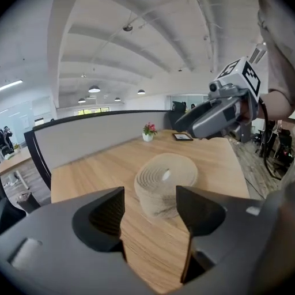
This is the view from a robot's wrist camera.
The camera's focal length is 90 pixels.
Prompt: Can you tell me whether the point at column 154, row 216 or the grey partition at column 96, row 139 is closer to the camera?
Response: point at column 154, row 216

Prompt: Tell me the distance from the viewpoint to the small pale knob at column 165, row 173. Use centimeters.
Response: 25.1

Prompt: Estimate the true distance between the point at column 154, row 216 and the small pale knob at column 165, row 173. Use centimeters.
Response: 12.1

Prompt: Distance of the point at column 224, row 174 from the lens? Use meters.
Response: 0.285

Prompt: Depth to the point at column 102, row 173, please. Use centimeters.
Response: 35.9

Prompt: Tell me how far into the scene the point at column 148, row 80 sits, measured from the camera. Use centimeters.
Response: 534.3

